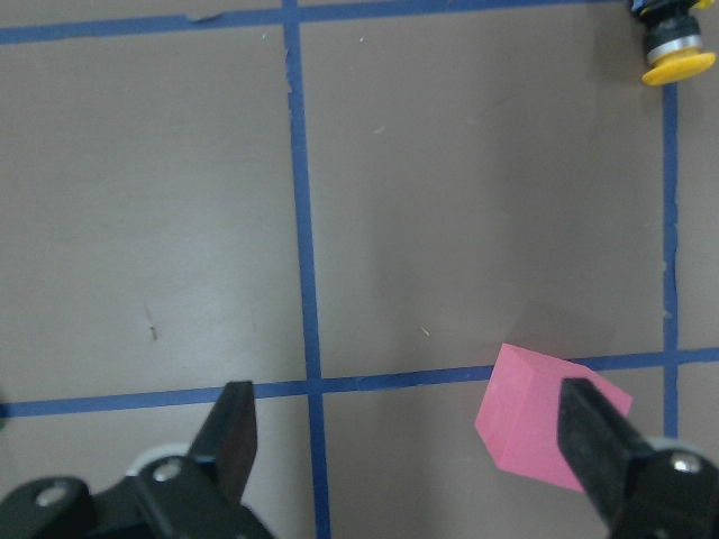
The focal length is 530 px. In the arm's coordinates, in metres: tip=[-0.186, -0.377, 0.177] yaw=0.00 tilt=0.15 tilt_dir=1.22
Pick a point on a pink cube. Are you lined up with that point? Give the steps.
Pink cube: at (518, 416)
Where the gripper would land: (378, 309)
Gap right in the picture ≈ 0.073 m
Gap up in the picture ≈ -0.052 m
Picture right, in the arm's axes = (cos(yaw), sin(yaw)) = (cos(0.00), sin(0.00)) = (1.000, 0.000)
Picture up, in the arm's axes = (-sin(yaw), cos(yaw)) = (0.000, 1.000)
Move = gap right * picture right + gap up * picture up = 0.073 * (1.000, 0.000) + (-0.052) * (0.000, 1.000) = (0.073, -0.052) m
Goal = tip + move = (-0.186, -0.377) + (0.073, -0.052) = (-0.113, -0.429) m
Distance to move = sqrt(0.073^2 + (-0.052)^2) = 0.090 m
Lined up (within 0.02 m)? 0.090 >= 0.02, so no
